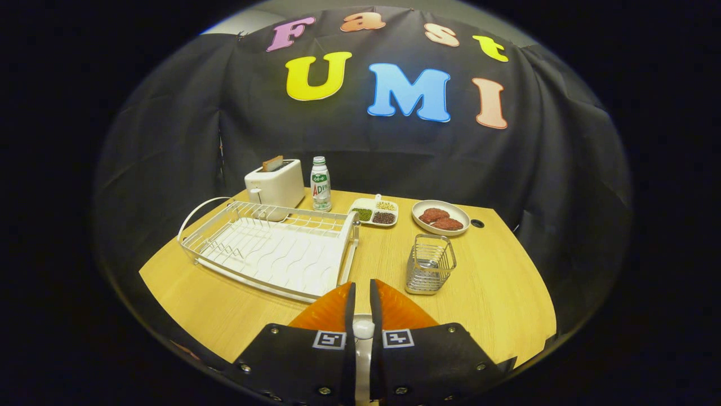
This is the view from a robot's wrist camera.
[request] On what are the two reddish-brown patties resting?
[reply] On a round, light-coloured dish
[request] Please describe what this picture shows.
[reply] The picture shows a gripper with orange fingers facing a wooden table that holds kitchen items and food, with colourful letters on a black cloth backdrop behind it.
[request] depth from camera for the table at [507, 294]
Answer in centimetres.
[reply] About 28.3 cm
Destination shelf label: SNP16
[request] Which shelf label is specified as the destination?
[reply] SNP16
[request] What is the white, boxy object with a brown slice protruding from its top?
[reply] It is a toaster.
